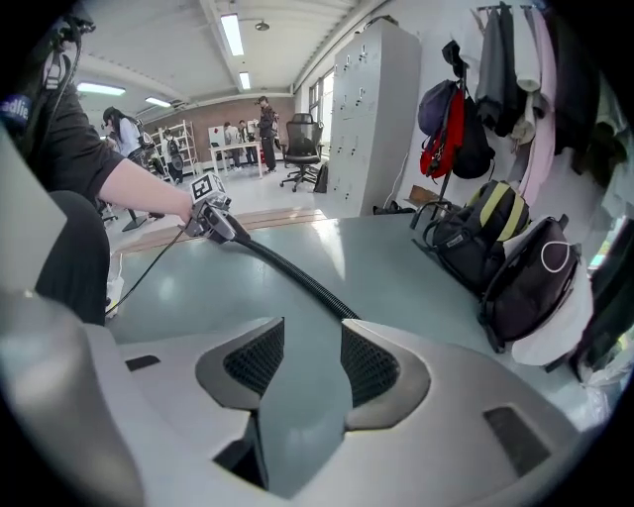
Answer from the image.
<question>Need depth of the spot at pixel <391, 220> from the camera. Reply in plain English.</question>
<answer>The image puts the spot at pixel <391, 220> at a depth of 86.0 cm.</answer>
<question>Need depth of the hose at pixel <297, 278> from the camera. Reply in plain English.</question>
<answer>The image puts the hose at pixel <297, 278> at a depth of 47.0 cm.</answer>
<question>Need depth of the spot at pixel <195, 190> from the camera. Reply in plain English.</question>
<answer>The image puts the spot at pixel <195, 190> at a depth of 29.3 cm.</answer>
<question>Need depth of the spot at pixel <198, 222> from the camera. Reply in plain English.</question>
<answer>The image puts the spot at pixel <198, 222> at a depth of 31.0 cm.</answer>
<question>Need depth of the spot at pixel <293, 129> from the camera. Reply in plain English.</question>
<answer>The image puts the spot at pixel <293, 129> at a depth of 210.3 cm.</answer>
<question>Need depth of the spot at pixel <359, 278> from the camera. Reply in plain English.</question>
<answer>The image puts the spot at pixel <359, 278> at a depth of 49.8 cm.</answer>
